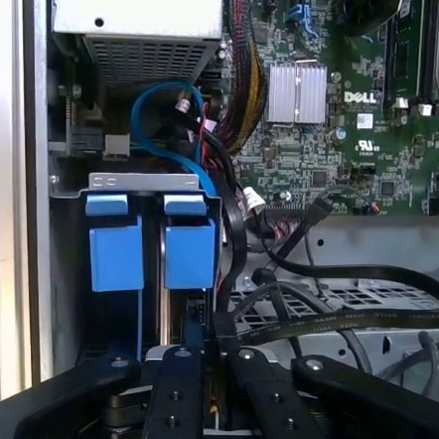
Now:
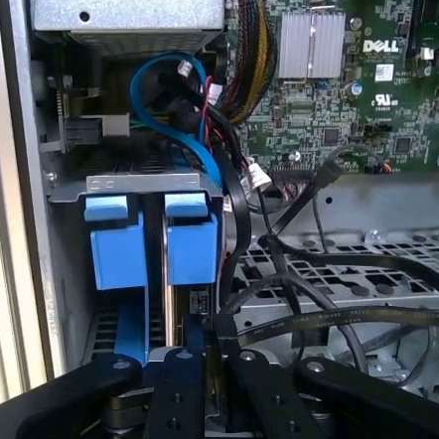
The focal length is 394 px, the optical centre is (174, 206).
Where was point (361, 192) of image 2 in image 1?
[350, 234]
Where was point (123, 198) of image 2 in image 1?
[124, 196]
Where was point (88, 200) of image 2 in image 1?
[90, 197]
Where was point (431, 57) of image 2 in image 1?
[406, 106]
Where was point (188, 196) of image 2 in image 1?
[186, 197]
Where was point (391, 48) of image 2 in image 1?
[370, 99]
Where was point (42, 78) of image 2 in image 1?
[53, 86]
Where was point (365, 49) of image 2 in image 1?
[346, 99]
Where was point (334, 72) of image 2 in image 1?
[319, 118]
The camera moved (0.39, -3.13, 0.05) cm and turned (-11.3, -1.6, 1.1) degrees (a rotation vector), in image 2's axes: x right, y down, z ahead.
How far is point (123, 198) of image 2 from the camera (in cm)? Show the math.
Same point in image 1: (124, 196)
Lens distortion: small
Without the rotation = (124, 196) rotated by (11.3, 1.6, -1.1) degrees = (133, 118)
Parallax in y = 118 - 198 = -80 px
Pixels from centre = 118 - 206 = -88 px
Depth = (focal length * move down - pixels from centre * move ahead) / parallax = (394 * (-3.13) - (-88) * 0.05) / (-80) = (-1233.22 - (-4.4)) / (-80) = -1228.82 / (-80) = 15.4 cm
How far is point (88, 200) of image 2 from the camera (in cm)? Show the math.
Same point in image 1: (90, 197)
Lens distortion: small
Without the rotation = (90, 197) rotated by (11.3, 1.6, -1.1) degrees = (99, 120)
Parallax in y = 120 - 200 = -80 px
Pixels from centre = 120 - 206 = -86 px
Depth = (focal length * move down - pixels from centre * move ahead) / parallax = (394 * (-3.13) - (-86) * 0.05) / (-80) = (-1233.22 - (-4.3)) / (-80) = -1228.92 / (-80) = 15.4 cm
